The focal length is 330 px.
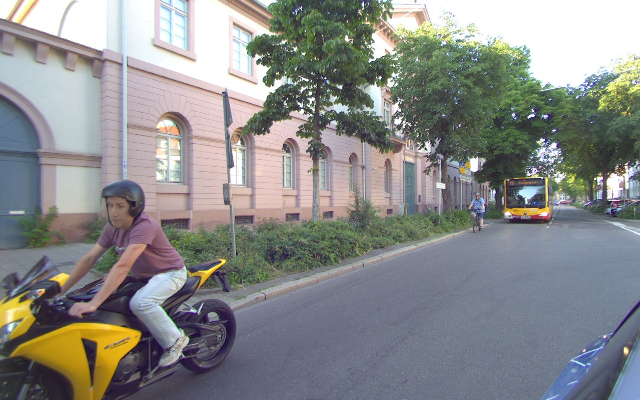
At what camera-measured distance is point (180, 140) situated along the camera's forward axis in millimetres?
12143

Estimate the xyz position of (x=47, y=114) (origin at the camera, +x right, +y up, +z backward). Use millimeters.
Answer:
(-7300, 2132, -8997)

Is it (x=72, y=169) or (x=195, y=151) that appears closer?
(x=72, y=169)

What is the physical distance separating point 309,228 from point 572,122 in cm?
2902

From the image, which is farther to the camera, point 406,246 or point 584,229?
point 584,229

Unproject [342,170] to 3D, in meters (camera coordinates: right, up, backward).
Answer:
(1.64, 1.53, -20.13)

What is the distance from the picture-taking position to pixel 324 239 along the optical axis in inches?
305

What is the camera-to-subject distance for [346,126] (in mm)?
9941

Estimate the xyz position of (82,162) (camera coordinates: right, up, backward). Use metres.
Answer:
(-6.78, 0.94, -9.61)

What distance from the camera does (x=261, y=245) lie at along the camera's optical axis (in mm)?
7213

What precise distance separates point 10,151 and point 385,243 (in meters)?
10.5

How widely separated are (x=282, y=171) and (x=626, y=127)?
24916mm

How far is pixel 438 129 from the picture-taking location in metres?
16.9

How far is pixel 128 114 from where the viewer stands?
10.3 m

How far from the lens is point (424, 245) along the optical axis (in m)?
11.2

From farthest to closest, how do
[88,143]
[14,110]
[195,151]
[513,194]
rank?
[513,194]
[195,151]
[88,143]
[14,110]

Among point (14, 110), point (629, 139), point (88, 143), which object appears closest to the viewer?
point (14, 110)

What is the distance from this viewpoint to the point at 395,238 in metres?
11.4

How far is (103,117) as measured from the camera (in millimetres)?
9889

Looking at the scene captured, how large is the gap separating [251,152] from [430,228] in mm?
8470

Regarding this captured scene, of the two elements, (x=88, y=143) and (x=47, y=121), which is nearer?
(x=47, y=121)

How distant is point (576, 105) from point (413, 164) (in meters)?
13.2

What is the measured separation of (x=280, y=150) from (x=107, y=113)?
7.43 metres
